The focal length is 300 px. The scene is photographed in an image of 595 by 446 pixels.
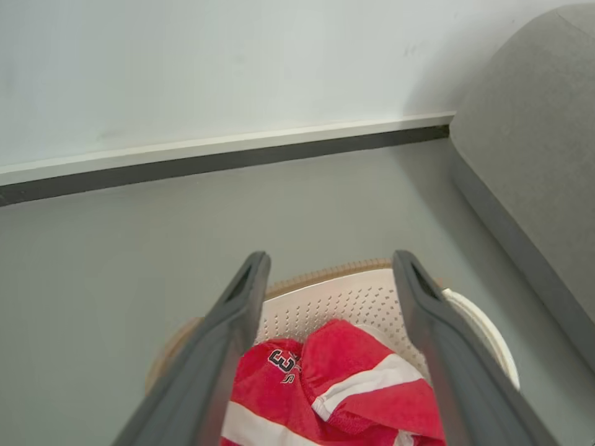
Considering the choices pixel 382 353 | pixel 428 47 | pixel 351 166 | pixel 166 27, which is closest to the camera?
pixel 382 353

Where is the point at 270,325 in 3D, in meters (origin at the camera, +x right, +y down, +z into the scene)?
(-0.028, 0.109, 0.320)

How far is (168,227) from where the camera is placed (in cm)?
49.9

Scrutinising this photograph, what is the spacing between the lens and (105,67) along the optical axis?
1.311 feet

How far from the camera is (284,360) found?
33.2 cm

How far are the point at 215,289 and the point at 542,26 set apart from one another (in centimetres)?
57.2

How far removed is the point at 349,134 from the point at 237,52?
0.842ft

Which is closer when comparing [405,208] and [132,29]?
[132,29]

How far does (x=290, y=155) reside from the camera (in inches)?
23.89

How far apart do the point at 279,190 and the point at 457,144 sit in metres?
0.328

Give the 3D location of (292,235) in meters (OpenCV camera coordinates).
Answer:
(-0.008, 0.020, 0.511)

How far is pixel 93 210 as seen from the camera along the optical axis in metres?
0.505

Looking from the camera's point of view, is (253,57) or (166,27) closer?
(166,27)

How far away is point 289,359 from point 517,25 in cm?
69.2

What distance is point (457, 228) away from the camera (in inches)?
21.69

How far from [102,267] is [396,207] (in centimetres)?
49.3

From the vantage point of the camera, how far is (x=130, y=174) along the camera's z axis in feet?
1.742

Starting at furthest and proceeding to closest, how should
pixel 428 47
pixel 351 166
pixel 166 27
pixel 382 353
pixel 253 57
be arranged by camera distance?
pixel 351 166 > pixel 428 47 > pixel 253 57 > pixel 166 27 > pixel 382 353

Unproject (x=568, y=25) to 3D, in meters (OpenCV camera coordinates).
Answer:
(0.340, -0.251, 0.345)

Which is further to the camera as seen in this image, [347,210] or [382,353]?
[347,210]

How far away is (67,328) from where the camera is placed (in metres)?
0.394

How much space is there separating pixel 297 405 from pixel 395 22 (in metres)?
0.541

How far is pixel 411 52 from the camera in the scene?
50.9 centimetres
